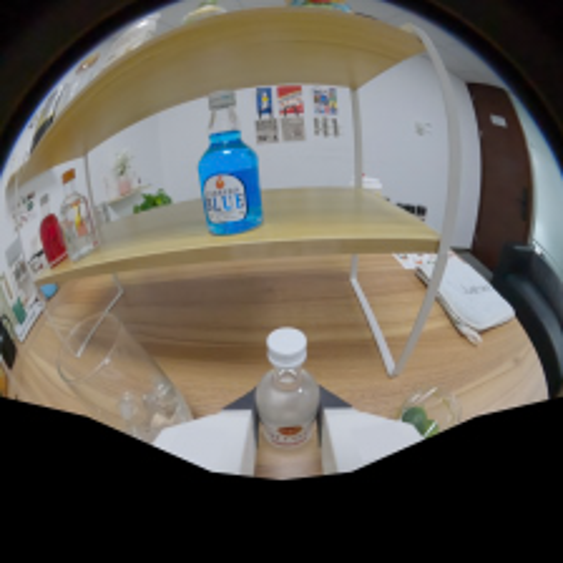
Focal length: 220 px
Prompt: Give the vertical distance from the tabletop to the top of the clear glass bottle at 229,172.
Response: about 9.8 inches

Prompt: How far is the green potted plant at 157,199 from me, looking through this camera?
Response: about 45.9 inches

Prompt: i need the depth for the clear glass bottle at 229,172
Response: about 4.5 inches

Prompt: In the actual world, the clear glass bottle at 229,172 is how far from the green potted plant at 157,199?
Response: about 54.4 inches

